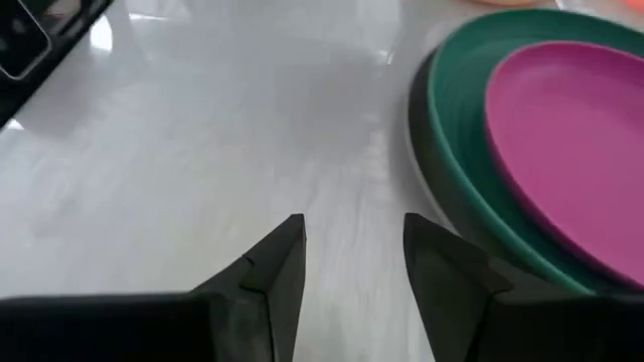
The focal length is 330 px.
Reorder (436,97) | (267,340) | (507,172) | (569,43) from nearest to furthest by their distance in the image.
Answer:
1. (267,340)
2. (507,172)
3. (436,97)
4. (569,43)

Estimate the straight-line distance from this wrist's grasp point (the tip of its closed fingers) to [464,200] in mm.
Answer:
103

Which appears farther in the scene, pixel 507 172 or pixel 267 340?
pixel 507 172

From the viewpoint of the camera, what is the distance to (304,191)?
0.212 metres

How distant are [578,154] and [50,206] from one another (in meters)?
0.352

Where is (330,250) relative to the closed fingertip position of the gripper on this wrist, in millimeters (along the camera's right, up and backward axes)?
(-6, -22, -85)

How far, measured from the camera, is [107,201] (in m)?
0.198

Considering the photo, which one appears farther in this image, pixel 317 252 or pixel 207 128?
pixel 207 128

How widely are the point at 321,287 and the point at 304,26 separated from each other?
0.757 ft

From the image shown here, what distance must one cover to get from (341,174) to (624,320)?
18.7 cm

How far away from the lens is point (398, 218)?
0.683 feet

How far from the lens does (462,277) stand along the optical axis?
6.9cm

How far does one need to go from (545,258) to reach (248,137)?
0.638 feet

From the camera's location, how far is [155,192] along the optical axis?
0.668ft

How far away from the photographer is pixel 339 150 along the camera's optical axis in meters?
0.231

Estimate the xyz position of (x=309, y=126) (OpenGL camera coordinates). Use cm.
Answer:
(-0.9, 4.1, -23.9)

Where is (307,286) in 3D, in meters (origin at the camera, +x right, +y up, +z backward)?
(-0.008, -0.058, -0.183)

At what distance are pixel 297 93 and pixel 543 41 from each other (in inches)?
7.73

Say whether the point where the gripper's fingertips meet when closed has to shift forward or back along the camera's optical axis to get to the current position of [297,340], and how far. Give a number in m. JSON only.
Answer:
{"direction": "forward", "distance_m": 0.060}

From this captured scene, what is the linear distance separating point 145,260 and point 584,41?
36.9cm

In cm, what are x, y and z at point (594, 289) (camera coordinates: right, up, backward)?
(14.0, -5.5, -16.6)

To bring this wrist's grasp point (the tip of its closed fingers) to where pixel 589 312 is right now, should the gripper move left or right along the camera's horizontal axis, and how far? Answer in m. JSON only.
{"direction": "right", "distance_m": 0.023}

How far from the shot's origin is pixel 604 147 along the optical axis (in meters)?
0.239

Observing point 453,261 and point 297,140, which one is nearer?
point 453,261

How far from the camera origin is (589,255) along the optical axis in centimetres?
16.6

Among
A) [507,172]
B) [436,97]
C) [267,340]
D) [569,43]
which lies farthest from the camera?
[569,43]

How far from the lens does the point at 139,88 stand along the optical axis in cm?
24.4
